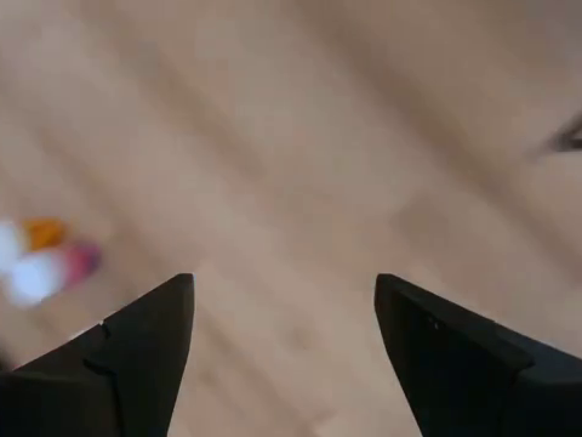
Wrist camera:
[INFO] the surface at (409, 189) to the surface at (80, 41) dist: 32.4cm
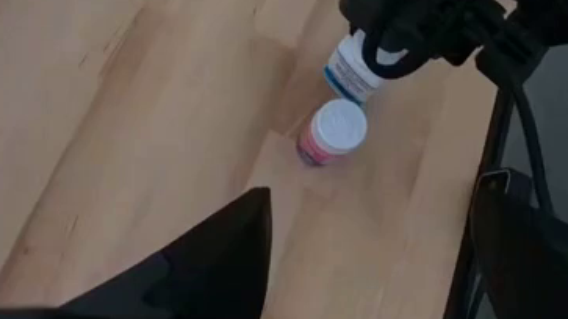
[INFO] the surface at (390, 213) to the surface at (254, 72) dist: 17.3cm
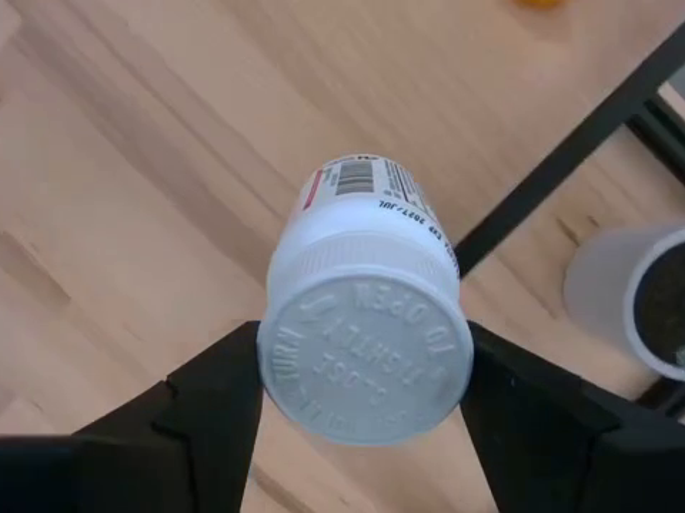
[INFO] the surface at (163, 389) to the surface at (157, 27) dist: 35.0cm
